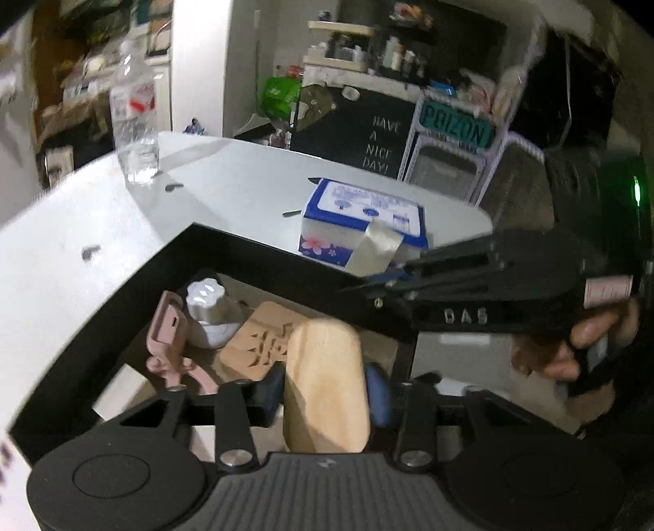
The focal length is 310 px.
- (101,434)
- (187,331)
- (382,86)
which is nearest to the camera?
(101,434)

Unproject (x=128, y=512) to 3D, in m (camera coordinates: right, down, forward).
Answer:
(-0.036, 0.039, 0.036)

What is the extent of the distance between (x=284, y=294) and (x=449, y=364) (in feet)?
0.464

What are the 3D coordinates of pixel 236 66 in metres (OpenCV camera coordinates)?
(-0.486, -1.254, 1.246)

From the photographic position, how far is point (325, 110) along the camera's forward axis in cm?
133.4

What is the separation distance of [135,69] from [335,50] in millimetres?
1268

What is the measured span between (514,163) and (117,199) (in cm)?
159.1

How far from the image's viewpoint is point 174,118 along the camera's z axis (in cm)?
146.9

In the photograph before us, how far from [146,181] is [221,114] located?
1358 millimetres

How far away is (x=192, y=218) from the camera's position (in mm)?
322

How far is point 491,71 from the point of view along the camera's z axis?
1078mm

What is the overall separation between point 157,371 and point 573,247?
250 mm

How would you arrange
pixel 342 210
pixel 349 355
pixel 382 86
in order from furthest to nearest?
1. pixel 382 86
2. pixel 342 210
3. pixel 349 355

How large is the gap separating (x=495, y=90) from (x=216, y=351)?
170.5 centimetres

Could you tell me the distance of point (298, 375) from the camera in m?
0.131

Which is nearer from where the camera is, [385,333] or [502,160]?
[385,333]

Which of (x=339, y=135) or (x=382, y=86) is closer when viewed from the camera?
(x=382, y=86)

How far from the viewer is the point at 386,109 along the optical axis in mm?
1204

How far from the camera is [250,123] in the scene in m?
1.543

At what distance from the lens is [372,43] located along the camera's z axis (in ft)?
3.543

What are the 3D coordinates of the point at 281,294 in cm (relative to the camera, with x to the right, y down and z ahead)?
(-3.3, -0.3, 22.2)

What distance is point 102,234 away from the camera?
284mm

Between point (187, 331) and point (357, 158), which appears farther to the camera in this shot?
point (357, 158)
